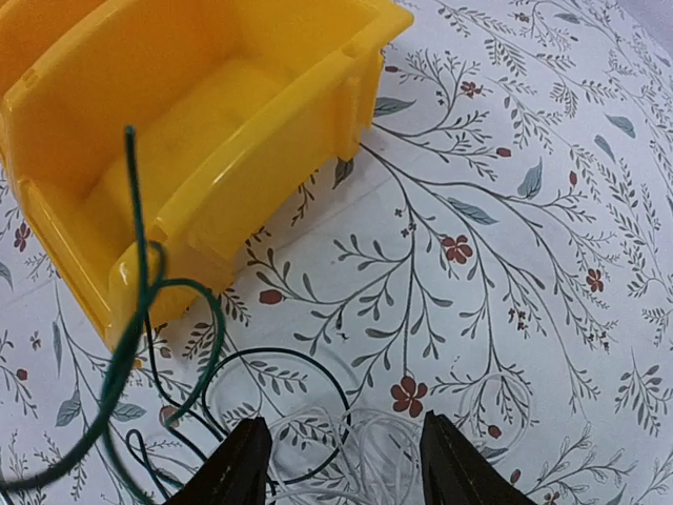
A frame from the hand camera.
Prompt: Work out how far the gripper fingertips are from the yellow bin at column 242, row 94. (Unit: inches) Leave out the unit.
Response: 7.2

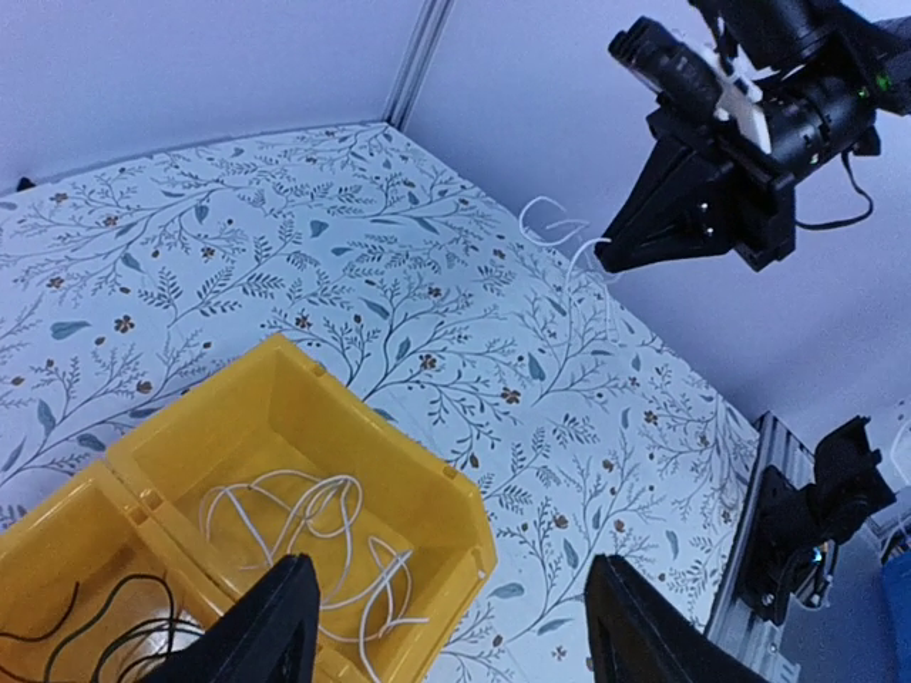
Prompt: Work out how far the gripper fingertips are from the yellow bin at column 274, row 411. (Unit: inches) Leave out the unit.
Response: 8.7

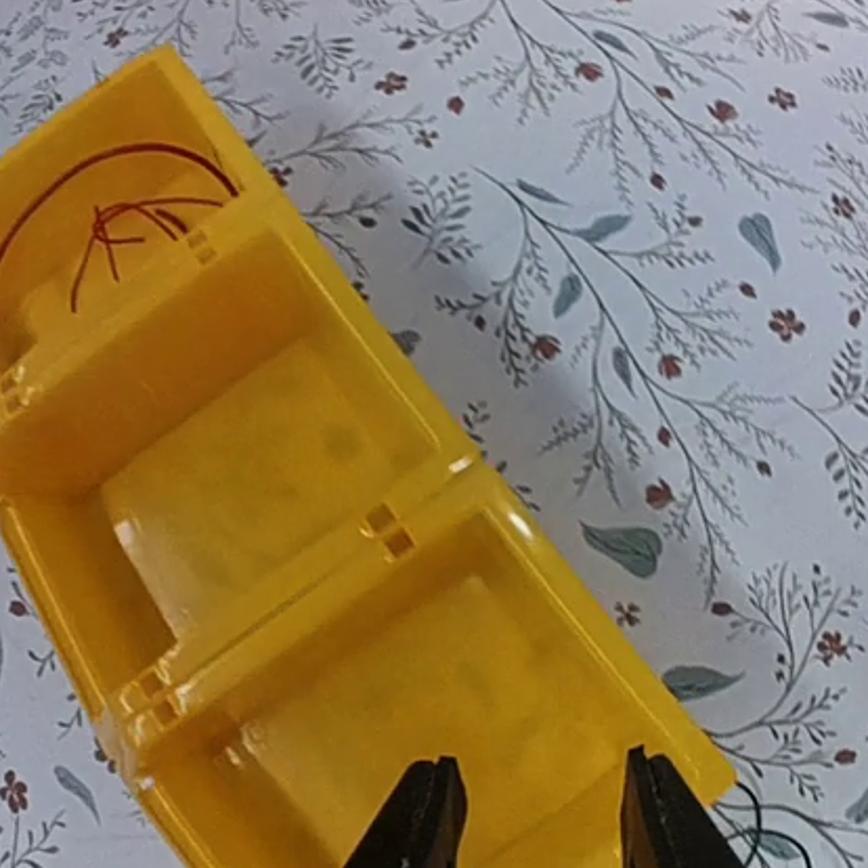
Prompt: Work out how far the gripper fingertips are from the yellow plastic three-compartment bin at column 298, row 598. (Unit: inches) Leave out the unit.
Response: 4.7

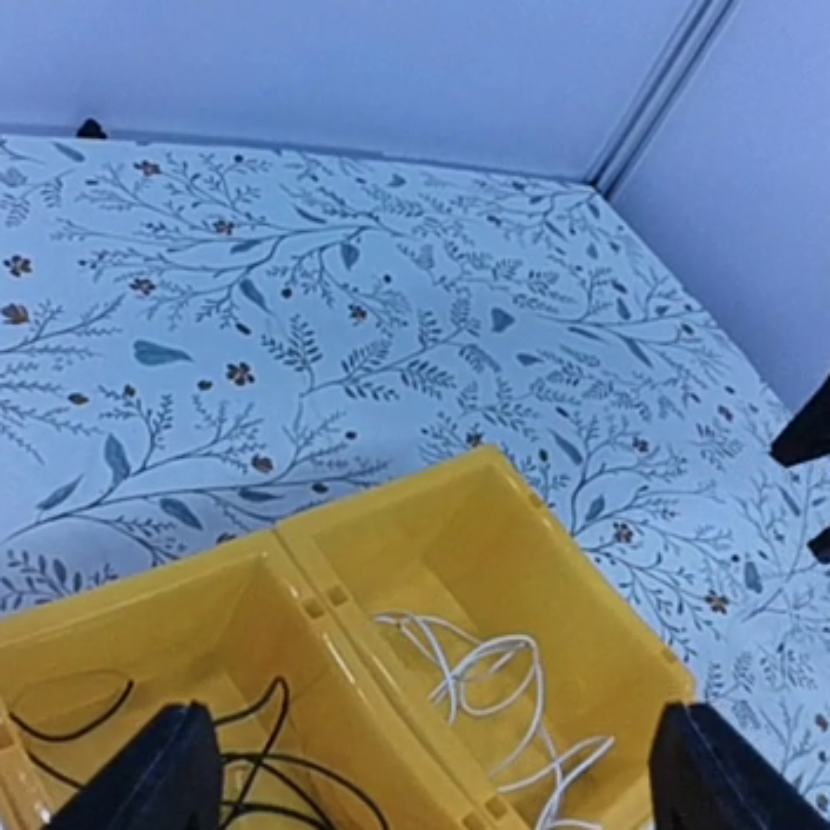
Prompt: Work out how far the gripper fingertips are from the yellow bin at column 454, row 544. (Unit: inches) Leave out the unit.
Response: 10.9

